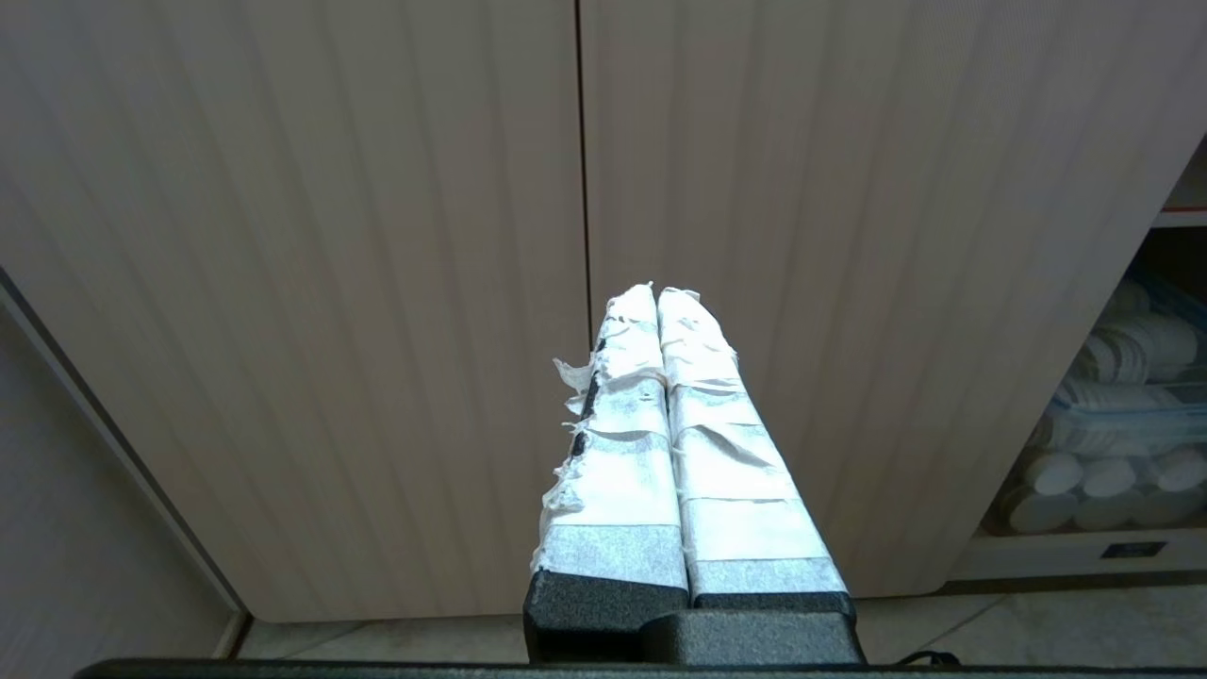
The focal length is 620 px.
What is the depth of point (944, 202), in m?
0.426
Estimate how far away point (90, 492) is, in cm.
54.4
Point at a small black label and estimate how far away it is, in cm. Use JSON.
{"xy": [1125, 550], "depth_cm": 74.2}
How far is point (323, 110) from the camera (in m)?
0.365
